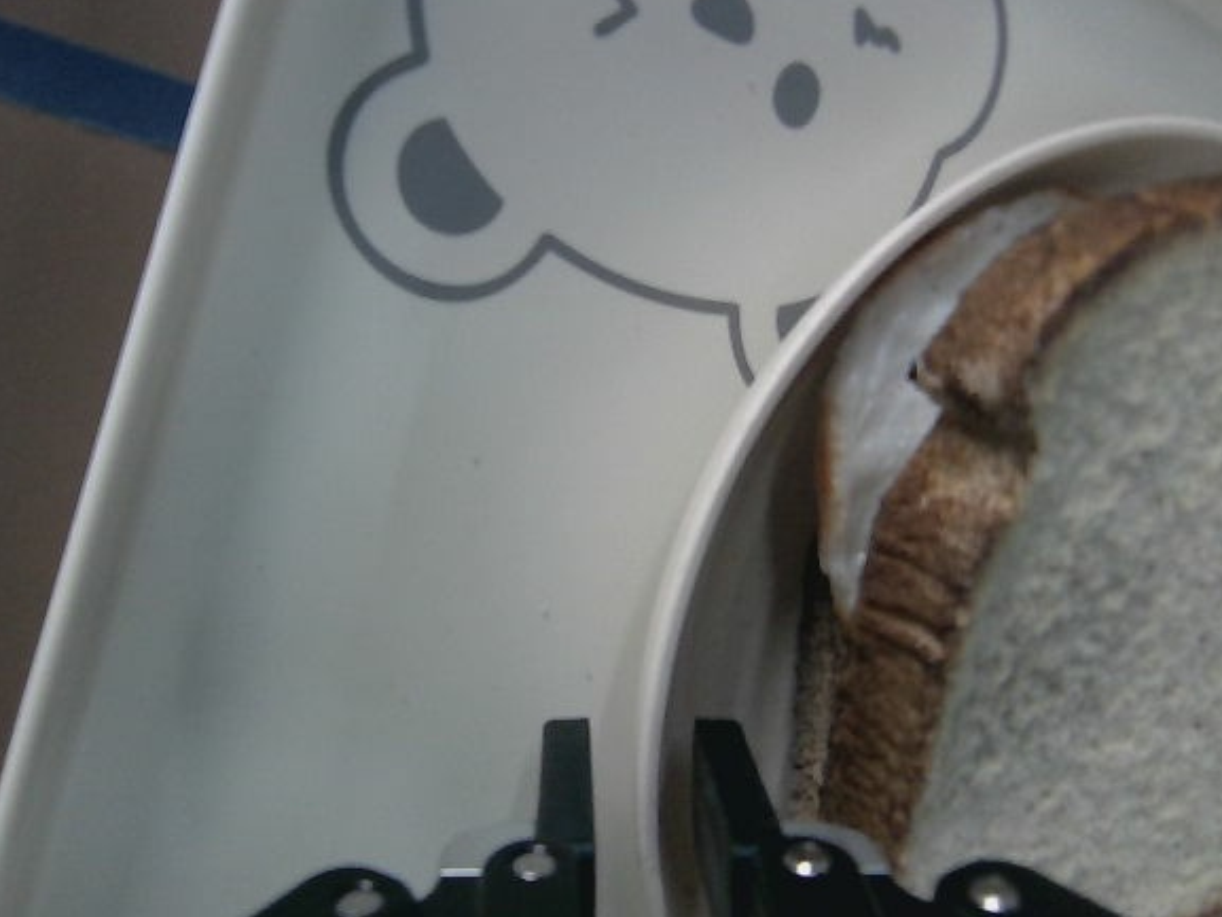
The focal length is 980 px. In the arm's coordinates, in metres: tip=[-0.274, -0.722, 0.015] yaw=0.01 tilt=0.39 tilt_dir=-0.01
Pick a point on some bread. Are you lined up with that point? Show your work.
Bread: pixel (1036, 695)
Going straight down, the gripper lands at: (641, 786)
Error right in the image ≈ 0.047 m
Error up in the image ≈ 0.020 m
Image right, in the arm's axes = (cos(yaw), sin(yaw)) = (cos(0.01), sin(0.01)) = (1.000, 0.010)
Image up, in the arm's axes = (-sin(yaw), cos(yaw)) = (-0.010, 1.000)
Move = error right × image right + error up × image up = 0.047 × (1.000, 0.010) + 0.020 × (-0.010, 1.000) = (0.047, 0.020) m
Target = tip + move = (-0.274, -0.722) + (0.047, 0.020) = (-0.227, -0.702) m
Length of the move = √(0.047² + 0.020²) = 0.051 m
Lined up (within 0.02 m)? 0.051 ≥ 0.02, so no
